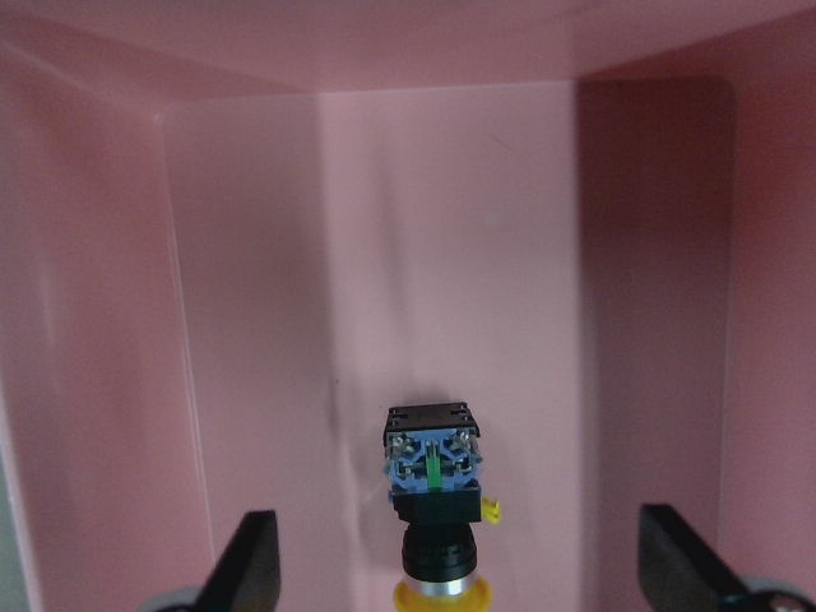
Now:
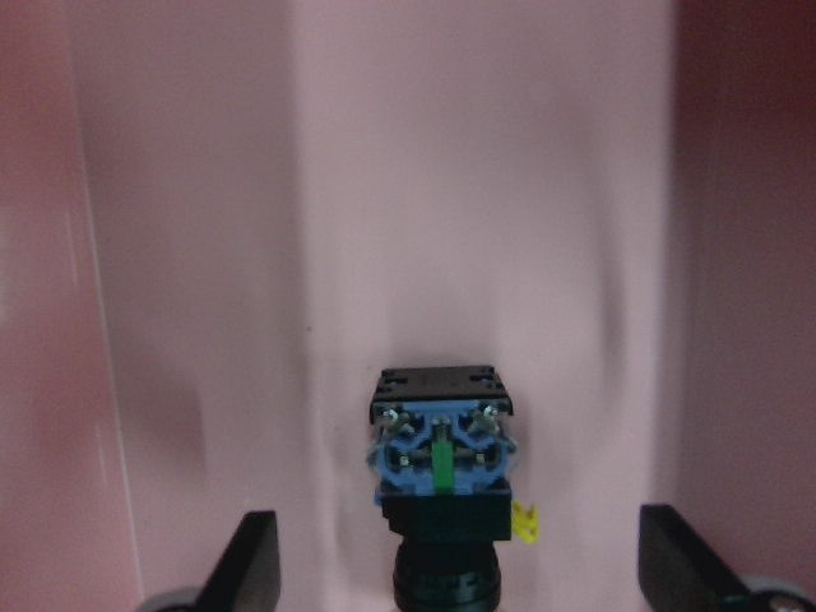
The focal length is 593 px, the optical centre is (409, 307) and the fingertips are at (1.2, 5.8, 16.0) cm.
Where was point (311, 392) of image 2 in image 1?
[339, 424]
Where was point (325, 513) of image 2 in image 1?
[350, 508]
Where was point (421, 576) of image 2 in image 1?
[421, 549]
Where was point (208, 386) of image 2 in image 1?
[265, 418]
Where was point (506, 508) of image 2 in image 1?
[477, 500]
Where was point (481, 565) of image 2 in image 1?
[462, 539]
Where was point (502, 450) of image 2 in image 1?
[473, 461]
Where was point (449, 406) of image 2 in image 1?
[436, 433]
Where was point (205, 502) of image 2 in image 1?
[263, 501]
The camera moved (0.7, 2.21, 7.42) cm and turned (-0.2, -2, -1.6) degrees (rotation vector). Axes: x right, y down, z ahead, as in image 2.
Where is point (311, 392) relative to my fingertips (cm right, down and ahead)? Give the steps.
Match in image 1: (339, 424)
Lens distortion: small
Corrected for the turn = (339, 424) rotated by (0.2, 2, 1.6) degrees = (357, 420)
Shift in x = 357 - 311 = 46 px
Pixels from centre = 357 - 409 = -52 px
Depth = (focal length * move right - pixels from centre * move ahead) / shift = (593 * 0.7 - (-52) * 7.42) / 46 = (415.1 - (-385.84)) / 46 = 800.94 / 46 = 17.4 cm
Right of the camera = (x - centre x) * depth / focal length = (311 - 409) * 17.4 / 593 = -2.9 cm
Down from the camera = (y - centre y) * depth / focal length = (392 - 307) * 17.4 / 593 = 2.5 cm
Offset = (right, down, depth) - fingertips = (-2.9, 2.5, 17.4) - (1.2, 5.8, 16.0) = (-4.1, -3.3, 1.4) cm
Between the fingers? no
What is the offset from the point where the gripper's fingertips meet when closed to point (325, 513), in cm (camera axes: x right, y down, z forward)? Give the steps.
Match in image 1: (350, 508)
Lens distortion: small
Corrected for the turn = (350, 508) rotated by (0.2, 2, 1.6) degrees = (365, 504)
Shift in x = 365 - 325 = 40 px
Pixels from centre = 365 - 409 = -44 px
Depth = (focal length * move right - pixels from centre * move ahead) / shift = (593 * 0.7 - (-44) * 7.42) / 40 = (415.1 - (-326.48)) / 40 = 741.58 / 40 = 18.5 cm
Right of the camera = (x - centre x) * depth / focal length = (325 - 409) * 18.5 / 593 = -2.6 cm
Down from the camera = (y - centre y) * depth / focal length = (513 - 307) * 18.5 / 593 = 6.4 cm
Offset = (right, down, depth) - fingertips = (-2.6, 6.4, 18.5) - (1.2, 5.8, 16.0) = (-3.8, 0.6, 2.5) cm
Between the fingers? no
